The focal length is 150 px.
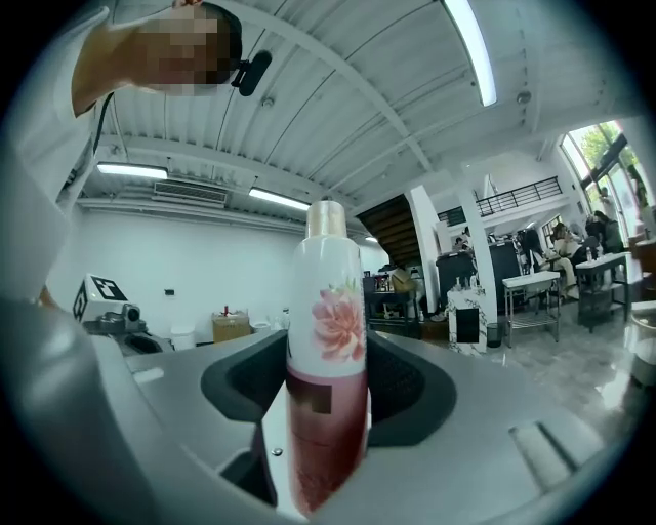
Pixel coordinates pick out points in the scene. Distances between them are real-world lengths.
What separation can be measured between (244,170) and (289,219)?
2144 mm

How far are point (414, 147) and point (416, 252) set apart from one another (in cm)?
285.5

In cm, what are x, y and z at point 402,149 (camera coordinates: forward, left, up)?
(189.7, -109.9, 164.9)

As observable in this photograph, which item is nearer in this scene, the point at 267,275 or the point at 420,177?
the point at 420,177

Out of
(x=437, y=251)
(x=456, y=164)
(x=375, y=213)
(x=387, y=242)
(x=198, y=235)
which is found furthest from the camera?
(x=387, y=242)

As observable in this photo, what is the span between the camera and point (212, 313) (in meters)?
2.52

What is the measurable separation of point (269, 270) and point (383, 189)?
3057 millimetres

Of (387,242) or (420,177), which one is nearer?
(420,177)

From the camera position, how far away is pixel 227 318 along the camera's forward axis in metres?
2.15

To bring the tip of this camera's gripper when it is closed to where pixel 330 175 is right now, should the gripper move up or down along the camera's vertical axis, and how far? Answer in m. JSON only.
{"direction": "up", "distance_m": 1.503}

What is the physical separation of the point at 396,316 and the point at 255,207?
3.63 m

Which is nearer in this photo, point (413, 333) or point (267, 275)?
point (413, 333)

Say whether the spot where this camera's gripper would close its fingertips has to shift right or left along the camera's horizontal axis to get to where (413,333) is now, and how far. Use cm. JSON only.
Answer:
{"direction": "right", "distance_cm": 141.0}

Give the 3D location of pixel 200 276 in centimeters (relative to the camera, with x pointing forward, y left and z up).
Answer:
(249.1, 250.2, -33.3)

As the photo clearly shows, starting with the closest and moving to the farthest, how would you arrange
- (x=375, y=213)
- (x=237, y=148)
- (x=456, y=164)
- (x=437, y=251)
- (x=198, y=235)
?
(x=237, y=148) < (x=456, y=164) < (x=198, y=235) < (x=437, y=251) < (x=375, y=213)

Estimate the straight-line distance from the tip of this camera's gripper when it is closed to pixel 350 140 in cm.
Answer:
235.4

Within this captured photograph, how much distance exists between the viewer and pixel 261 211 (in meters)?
3.41

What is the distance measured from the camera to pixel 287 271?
3.79 meters

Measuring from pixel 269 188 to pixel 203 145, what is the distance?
4.337ft

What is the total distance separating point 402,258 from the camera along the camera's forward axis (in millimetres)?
4158

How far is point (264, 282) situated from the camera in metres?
3.36

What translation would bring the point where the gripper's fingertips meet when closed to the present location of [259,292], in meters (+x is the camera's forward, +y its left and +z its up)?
(3.134, 1.535, -0.696)

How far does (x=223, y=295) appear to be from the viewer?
107.45 inches

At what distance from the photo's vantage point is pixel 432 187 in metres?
4.96

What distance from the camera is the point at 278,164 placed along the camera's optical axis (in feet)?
6.79

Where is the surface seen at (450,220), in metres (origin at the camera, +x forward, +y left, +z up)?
(6.054, -5.712, 1.800)

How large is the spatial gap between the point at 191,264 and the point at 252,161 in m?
2.23
